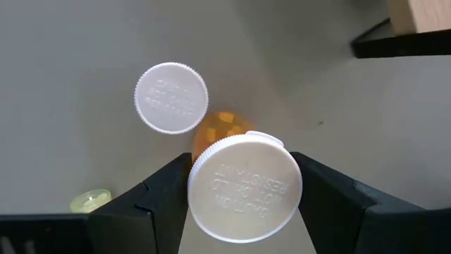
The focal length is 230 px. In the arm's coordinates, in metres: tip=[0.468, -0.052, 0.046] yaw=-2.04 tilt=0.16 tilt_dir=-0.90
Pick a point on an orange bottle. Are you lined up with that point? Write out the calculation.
Orange bottle: at (243, 185)
Where the gripper would land: (247, 166)
Error right in the picture ≈ -0.005 m
Error up in the picture ≈ 0.003 m
Picture right, in the arm's axes = (cos(yaw), sin(yaw)) = (cos(-2.04), sin(-2.04)) = (-0.452, -0.892)
Picture up, in the arm's axes = (-sin(yaw), cos(yaw)) = (0.892, -0.452)
Move = error right × picture right + error up × picture up = -0.005 × (-0.452, -0.892) + 0.003 × (0.892, -0.452) = (0.005, 0.003) m
Target = tip + move = (0.468, -0.052) + (0.005, 0.003) = (0.473, -0.049) m
Length of the move = √(0.005² + 0.003²) = 0.006 m
Lined up (within 0.02 m)? 0.006 < 0.02, so yes
